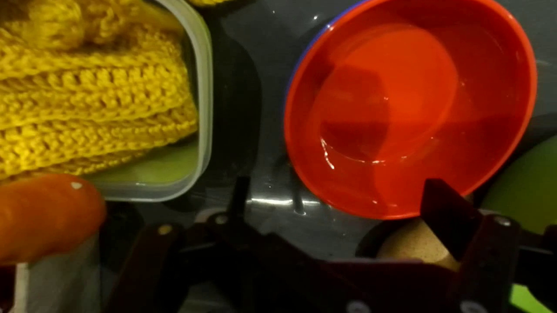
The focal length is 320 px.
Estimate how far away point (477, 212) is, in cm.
12.7
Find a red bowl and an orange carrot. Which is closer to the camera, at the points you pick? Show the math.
Red bowl: pixel (391, 100), depth ≈ 21.8 cm
Orange carrot: pixel (48, 217), depth ≈ 13.3 cm
Compare the depths: 13.3 < 21.8
Closer to the camera: orange carrot
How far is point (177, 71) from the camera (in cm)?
16.3
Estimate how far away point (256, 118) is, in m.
0.233
